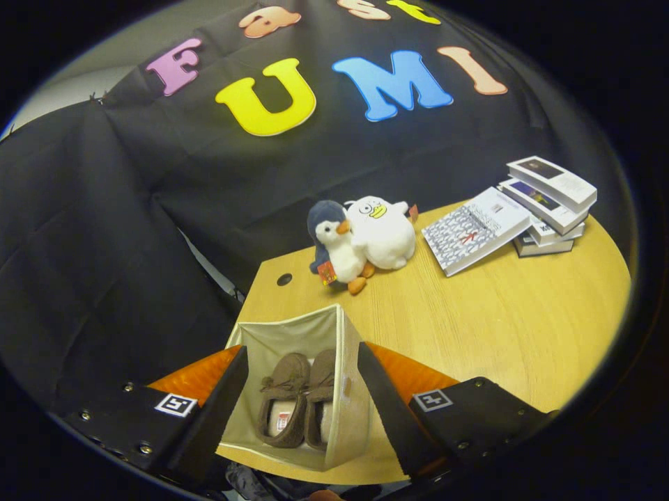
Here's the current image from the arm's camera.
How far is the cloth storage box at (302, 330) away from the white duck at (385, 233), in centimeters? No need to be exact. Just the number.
29

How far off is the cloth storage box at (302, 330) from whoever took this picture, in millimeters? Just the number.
327

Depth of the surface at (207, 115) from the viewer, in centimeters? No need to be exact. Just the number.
58

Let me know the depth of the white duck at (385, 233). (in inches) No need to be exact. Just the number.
19

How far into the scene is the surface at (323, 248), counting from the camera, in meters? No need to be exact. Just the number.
0.51

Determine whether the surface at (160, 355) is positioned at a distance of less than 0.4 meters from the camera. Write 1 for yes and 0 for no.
0

